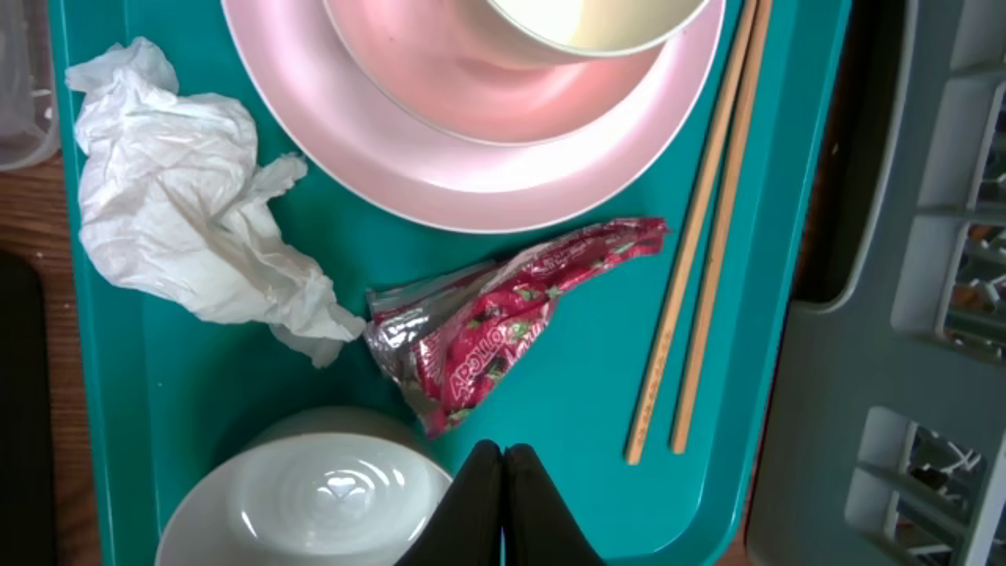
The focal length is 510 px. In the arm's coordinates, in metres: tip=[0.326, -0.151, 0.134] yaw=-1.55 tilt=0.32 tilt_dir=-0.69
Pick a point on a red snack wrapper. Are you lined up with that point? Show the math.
Red snack wrapper: at (459, 323)
Spot straight below the gripper: (448, 327)
Error right in the image ~ 0.005 m
Error up in the image ~ -0.001 m
Image right, in the arm's axes = (cos(yaw), sin(yaw)) = (cos(-1.55), sin(-1.55)) = (0.021, -1.000)
Image up, in the arm's axes = (-sin(yaw), cos(yaw)) = (1.000, 0.021)
Move = error right * image right + error up * image up = 0.005 * (0.021, -1.000) + (-0.001) * (1.000, 0.021) = (-0.001, -0.005) m
Target = tip + move = (0.326, -0.151) + (-0.001, -0.005) = (0.325, -0.156) m
Distance to move = sqrt((-0.001)**2 + (-0.005)**2) = 0.005 m
Lined up (within 0.02 m)? 0.005 < 0.02, so yes
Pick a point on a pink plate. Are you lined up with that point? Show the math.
Pink plate: at (494, 104)
Spot straight below the gripper: (448, 327)
Error right in the image ~ 0.023 m
Error up in the image ~ 0.080 m
Image right, in the arm's axes = (cos(yaw), sin(yaw)) = (cos(-1.55), sin(-1.55)) = (0.021, -1.000)
Image up, in the arm's axes = (-sin(yaw), cos(yaw)) = (1.000, 0.021)
Move = error right * image right + error up * image up = 0.023 * (0.021, -1.000) + 0.080 * (1.000, 0.021) = (0.080, -0.021) m
Target = tip + move = (0.326, -0.151) + (0.080, -0.021) = (0.406, -0.172) m
Distance to move = sqrt(0.080**2 + (-0.021)**2) = 0.083 m
Lined up (within 0.02 m)? 0.083 >= 0.02, so no
